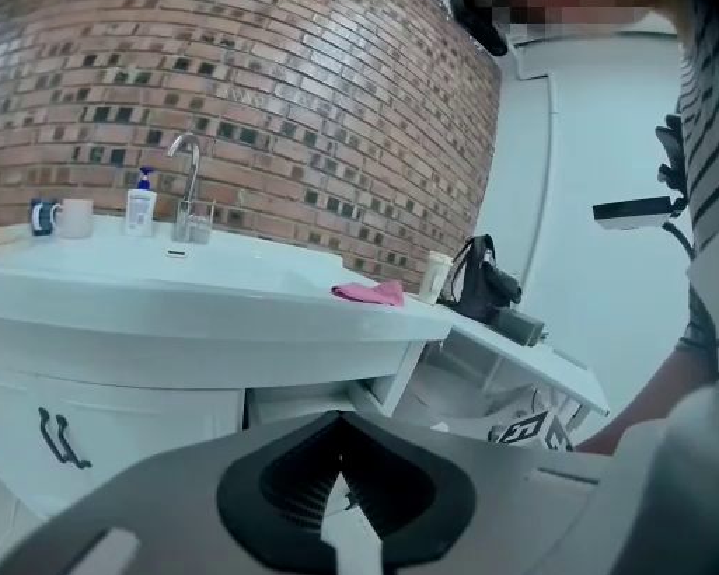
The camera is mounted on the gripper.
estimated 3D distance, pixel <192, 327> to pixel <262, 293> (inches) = 2.8
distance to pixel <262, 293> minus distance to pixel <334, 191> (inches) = -20.6
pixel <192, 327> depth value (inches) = 6.0
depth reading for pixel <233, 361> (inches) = 8.6
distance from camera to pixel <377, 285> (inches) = 21.2
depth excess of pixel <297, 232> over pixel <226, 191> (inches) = 6.3
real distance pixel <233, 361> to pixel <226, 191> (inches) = 21.0
